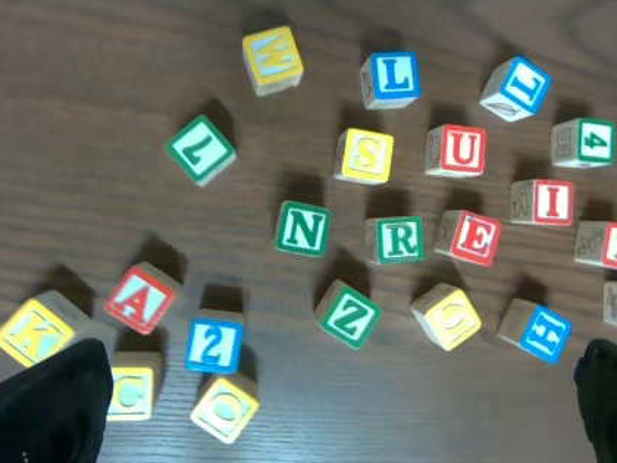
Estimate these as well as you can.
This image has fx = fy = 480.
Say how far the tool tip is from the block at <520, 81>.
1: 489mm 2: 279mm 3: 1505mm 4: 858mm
2
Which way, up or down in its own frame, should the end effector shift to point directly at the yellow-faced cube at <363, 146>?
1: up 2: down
2
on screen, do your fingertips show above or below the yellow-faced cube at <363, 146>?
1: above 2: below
2
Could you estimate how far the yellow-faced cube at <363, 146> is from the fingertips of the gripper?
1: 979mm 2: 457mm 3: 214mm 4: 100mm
3
